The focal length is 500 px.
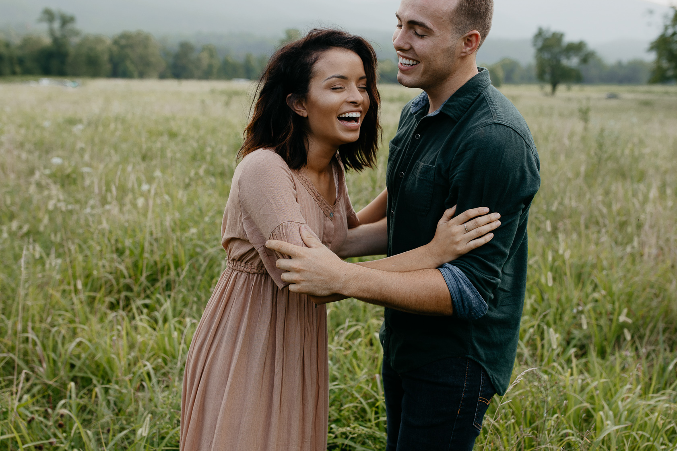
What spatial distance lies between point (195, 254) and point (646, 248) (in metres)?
3.93

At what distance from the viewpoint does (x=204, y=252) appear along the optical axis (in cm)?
440

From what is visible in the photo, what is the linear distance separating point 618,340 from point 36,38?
9318 centimetres

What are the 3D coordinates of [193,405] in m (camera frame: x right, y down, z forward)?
(-0.57, 0.71, 2.02)

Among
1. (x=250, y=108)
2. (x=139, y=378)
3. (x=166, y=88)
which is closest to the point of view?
(x=250, y=108)

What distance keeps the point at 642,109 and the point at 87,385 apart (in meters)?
33.0

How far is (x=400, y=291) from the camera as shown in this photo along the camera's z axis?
5.52 ft

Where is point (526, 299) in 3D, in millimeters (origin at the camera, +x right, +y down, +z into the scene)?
(1504, 588, 4033)

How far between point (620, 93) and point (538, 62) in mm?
15142

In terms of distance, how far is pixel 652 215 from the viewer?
4.95 metres

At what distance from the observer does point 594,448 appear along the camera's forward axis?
96.7 inches

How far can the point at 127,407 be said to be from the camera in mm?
2911

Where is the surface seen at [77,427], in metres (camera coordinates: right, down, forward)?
(-1.39, 1.07, 2.73)

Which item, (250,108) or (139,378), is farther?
(139,378)

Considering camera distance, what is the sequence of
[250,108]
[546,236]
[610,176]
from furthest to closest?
1. [610,176]
2. [546,236]
3. [250,108]

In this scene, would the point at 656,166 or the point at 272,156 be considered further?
the point at 656,166

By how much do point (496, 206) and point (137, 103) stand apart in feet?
55.8

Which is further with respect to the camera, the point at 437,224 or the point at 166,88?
the point at 166,88

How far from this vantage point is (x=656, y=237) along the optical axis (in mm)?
4665

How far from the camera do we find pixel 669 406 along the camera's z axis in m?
2.89

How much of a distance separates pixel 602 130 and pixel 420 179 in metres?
7.29

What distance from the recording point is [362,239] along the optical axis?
2353 mm

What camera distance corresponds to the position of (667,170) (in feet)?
25.2
